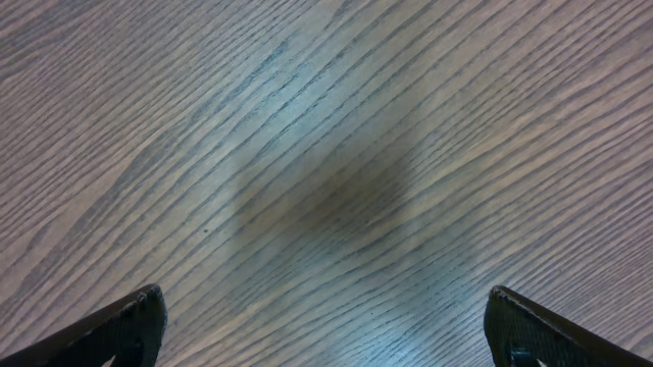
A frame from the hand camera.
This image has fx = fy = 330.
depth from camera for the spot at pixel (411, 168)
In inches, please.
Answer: 8.0 inches.
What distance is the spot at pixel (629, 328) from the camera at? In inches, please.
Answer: 8.5 inches.
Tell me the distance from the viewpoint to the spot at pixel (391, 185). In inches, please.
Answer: 8.0 inches.
